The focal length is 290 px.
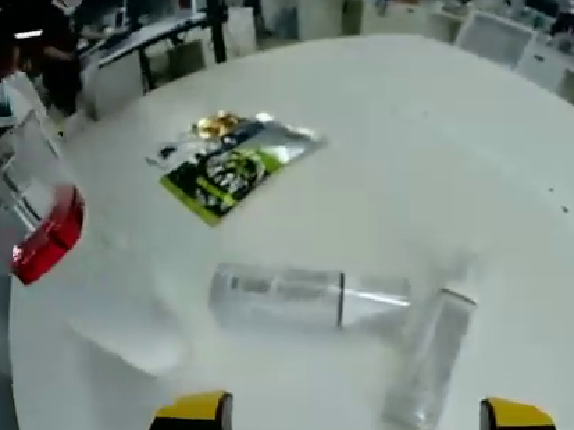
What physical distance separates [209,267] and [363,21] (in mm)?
2998

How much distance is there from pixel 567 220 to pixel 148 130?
0.58 metres

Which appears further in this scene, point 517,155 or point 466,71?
point 466,71

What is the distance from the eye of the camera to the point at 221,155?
323 mm

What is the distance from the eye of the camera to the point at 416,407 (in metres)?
0.11

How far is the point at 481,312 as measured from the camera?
6.41 inches

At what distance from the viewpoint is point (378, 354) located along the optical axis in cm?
15.7

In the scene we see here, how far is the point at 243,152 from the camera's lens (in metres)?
0.32

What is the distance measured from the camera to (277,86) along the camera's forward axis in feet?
1.50

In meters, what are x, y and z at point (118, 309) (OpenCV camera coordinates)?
(-0.142, 0.068, 0.204)

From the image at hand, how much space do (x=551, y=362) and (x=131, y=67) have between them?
199.5cm

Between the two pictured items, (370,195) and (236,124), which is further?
(236,124)

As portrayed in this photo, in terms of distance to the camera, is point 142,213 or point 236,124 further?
point 236,124

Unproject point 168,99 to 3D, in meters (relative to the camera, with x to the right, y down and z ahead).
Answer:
(-0.234, -0.225, 0.505)

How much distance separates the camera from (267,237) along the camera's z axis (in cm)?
23.3

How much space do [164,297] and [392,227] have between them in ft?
0.62

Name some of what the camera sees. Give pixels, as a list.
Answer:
- smaller clear bottle (427, 362)
- red-banded bottle (31, 216)

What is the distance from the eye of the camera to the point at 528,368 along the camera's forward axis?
4.95 inches
